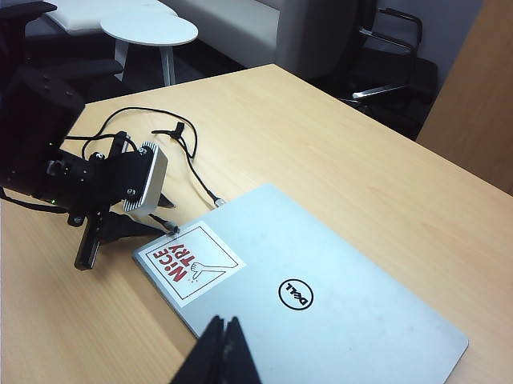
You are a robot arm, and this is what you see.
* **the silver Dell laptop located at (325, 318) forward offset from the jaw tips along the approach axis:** 20.5 centimeters
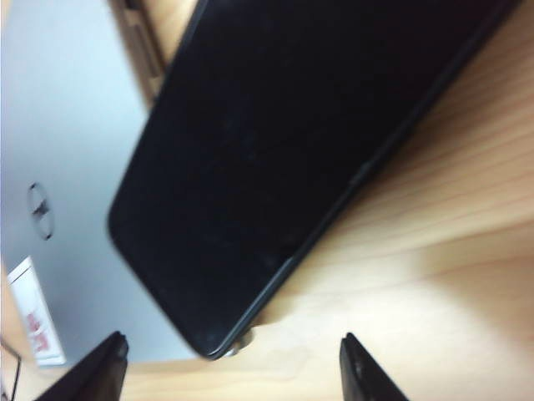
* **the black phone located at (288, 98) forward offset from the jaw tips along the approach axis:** 5.4 centimeters
